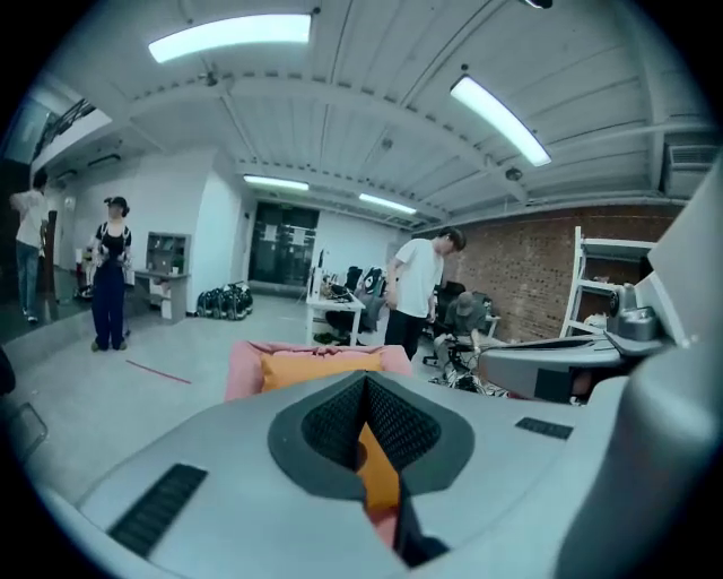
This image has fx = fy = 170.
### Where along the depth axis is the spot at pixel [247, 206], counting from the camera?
343 cm.

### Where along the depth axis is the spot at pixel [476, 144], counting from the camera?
146 cm.

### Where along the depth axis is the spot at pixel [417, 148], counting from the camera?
189 cm.

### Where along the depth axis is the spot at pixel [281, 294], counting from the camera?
438 cm.

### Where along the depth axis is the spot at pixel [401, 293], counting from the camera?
139 cm.

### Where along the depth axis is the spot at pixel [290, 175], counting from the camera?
276 cm.

